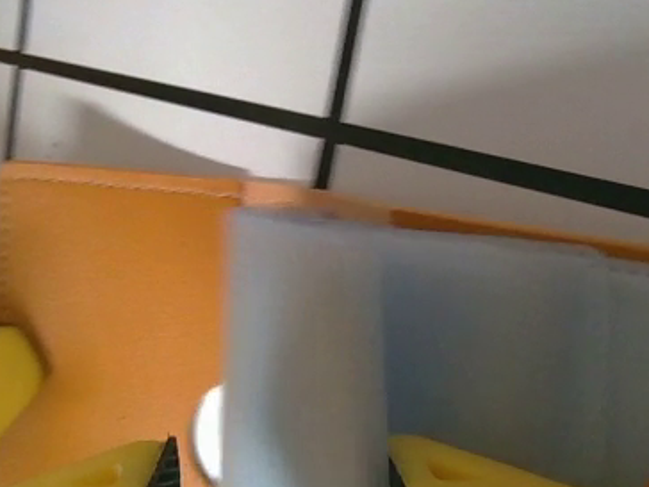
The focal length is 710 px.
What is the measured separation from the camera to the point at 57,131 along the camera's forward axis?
0.565 ft

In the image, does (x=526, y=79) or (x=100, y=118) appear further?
(x=100, y=118)

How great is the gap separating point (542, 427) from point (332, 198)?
55mm

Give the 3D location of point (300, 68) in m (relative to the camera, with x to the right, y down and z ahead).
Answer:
(-0.005, -0.033, 0.132)

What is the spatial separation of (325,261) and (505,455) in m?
0.033

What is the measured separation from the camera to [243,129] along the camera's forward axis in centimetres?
14.1

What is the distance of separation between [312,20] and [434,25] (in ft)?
0.080

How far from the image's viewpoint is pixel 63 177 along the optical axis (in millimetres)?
145

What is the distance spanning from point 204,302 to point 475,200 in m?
0.057

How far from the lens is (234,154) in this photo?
14.3 centimetres

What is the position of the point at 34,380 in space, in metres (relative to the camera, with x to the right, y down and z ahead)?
(-0.065, 0.031, 0.154)

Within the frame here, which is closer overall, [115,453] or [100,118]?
[115,453]

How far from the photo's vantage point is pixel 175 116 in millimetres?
150

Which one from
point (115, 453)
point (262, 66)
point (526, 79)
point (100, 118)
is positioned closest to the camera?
point (115, 453)

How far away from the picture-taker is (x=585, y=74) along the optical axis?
0.349 ft

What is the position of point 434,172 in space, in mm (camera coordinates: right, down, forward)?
(18, -12, 120)

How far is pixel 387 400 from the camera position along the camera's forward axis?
0.314 feet

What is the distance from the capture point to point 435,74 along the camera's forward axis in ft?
0.389

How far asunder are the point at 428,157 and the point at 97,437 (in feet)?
0.314

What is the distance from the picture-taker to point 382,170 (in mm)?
125

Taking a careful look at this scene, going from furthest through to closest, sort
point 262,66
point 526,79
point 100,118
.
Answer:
point 100,118 > point 262,66 > point 526,79

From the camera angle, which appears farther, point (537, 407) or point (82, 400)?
point (82, 400)

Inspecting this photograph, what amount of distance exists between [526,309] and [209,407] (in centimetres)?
7.5
